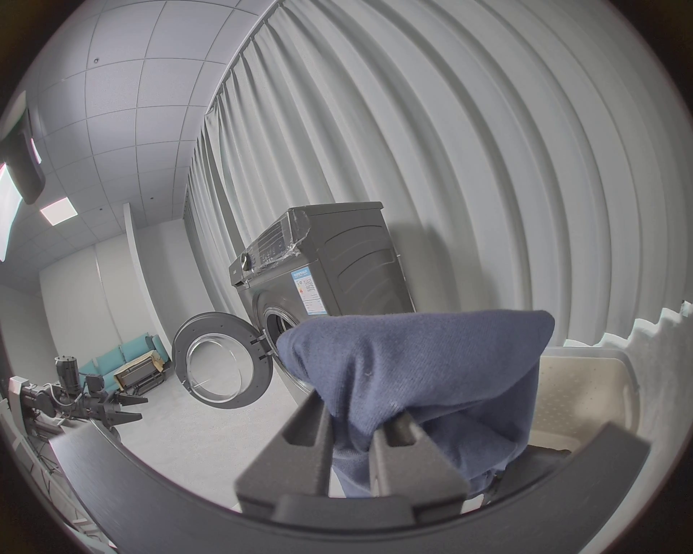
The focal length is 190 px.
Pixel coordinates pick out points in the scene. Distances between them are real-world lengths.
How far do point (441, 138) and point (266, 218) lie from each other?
1.270 m

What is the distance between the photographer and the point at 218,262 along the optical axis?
2.144 metres

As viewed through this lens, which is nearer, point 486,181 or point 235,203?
point 486,181

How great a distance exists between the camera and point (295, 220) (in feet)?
1.244

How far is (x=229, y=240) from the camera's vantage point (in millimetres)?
1595

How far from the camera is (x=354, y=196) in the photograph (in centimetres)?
90.9

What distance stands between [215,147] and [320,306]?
2201 mm

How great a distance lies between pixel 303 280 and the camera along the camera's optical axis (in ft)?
1.346

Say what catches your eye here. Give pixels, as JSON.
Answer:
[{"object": "blue garment", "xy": [419, 361]}]

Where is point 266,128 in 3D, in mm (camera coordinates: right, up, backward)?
(-584, 1064, -1066)

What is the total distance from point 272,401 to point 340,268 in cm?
110.9

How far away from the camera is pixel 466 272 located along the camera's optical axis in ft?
2.333

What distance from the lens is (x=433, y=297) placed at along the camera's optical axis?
84.2cm

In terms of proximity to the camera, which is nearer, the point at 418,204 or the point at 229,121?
the point at 418,204

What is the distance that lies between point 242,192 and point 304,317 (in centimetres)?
152.5

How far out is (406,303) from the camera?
678 millimetres

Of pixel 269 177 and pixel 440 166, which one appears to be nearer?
pixel 440 166

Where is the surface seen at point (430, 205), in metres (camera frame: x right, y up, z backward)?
(0.337, 0.286, -0.695)
